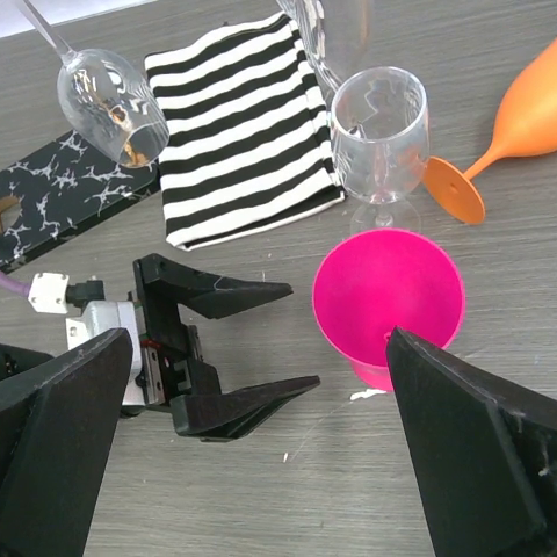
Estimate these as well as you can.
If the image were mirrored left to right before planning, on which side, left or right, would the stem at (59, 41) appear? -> Right.
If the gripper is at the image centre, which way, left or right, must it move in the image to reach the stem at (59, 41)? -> Left.
